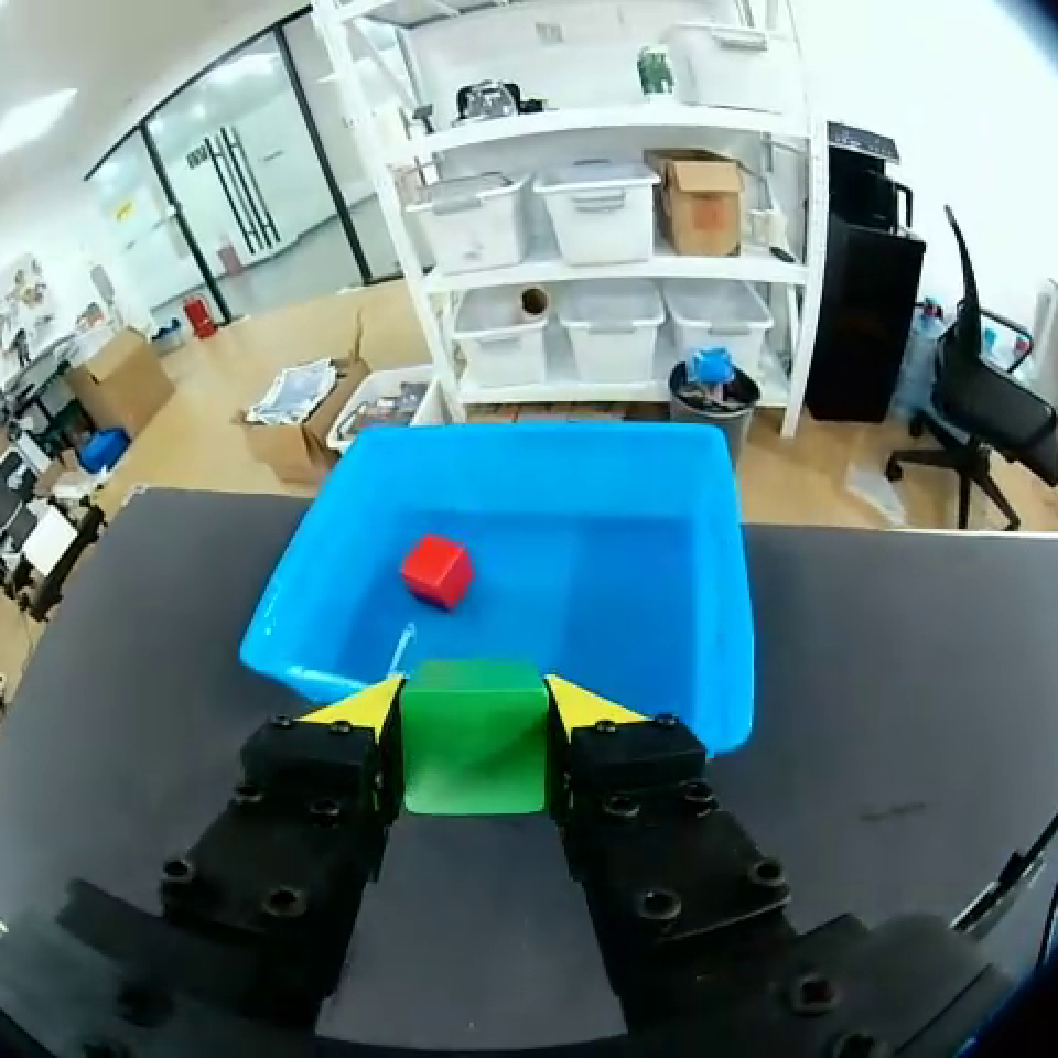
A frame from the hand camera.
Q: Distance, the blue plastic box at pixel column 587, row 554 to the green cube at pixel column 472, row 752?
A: That's roughly 19.0 cm.
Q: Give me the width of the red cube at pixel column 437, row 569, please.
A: Something like 3.8 cm.
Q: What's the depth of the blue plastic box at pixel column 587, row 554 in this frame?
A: Close to 27.4 cm.
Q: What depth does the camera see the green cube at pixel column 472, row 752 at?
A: 9.6 cm or so.
